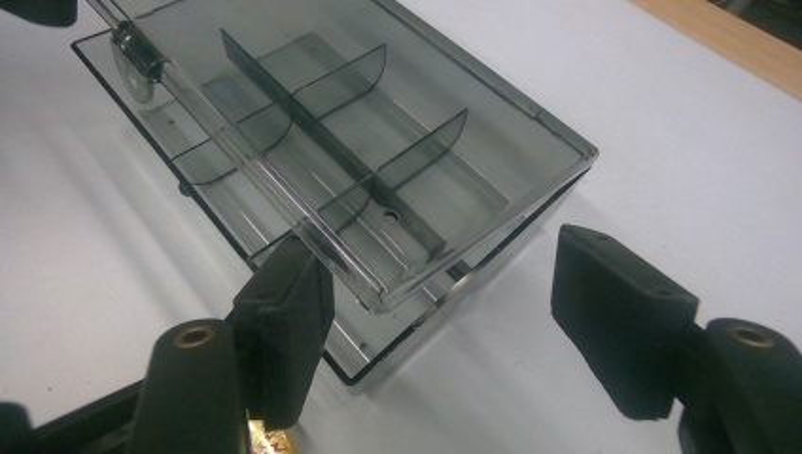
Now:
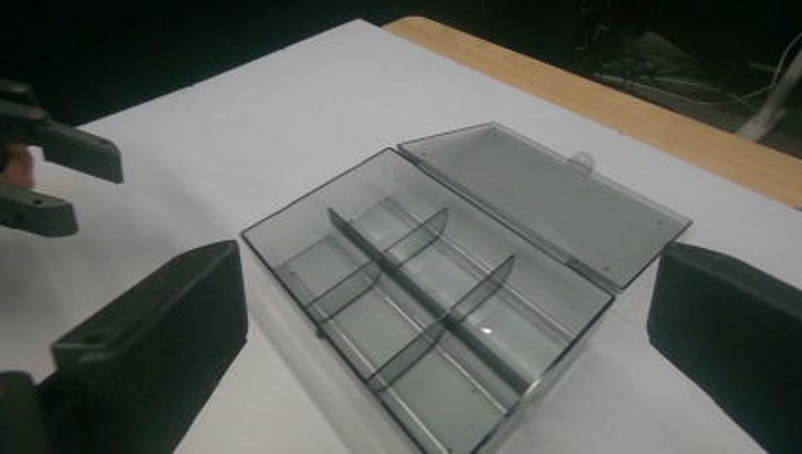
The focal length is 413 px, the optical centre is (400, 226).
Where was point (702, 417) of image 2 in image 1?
hidden
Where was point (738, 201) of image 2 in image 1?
[729, 78]
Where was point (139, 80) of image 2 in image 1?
out of view
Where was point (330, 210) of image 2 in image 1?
[224, 34]
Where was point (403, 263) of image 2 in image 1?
[324, 117]
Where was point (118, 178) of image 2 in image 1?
out of view
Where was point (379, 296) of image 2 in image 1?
[286, 155]
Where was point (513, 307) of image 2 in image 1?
[459, 178]
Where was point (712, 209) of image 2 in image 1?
[699, 84]
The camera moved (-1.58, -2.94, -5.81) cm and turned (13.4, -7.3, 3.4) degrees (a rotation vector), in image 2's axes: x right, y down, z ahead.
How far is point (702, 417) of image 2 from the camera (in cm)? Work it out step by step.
Match in image 1: hidden, so can't triangulate
Depth ≈ 20.9 cm
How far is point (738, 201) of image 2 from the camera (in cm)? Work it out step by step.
Match in image 1: (729, 78)
Lens distortion: small
With the camera's turn undone = (729, 78) rotated by (-13.4, 7.3, -3.4) degrees = (792, 148)
Disparity in x = 792 - 738 = 54 px
Pixels from centre = 792 - 400 = 392 px
Depth = (focal length × move right - pixels from centre × move ahead) / disparity = (413 × (-1.58) - 392 × (-5.81)) / 54 = (-652.54 - (-2277.52)) / 54 = 1624.98 / 54 = 30.1 cm
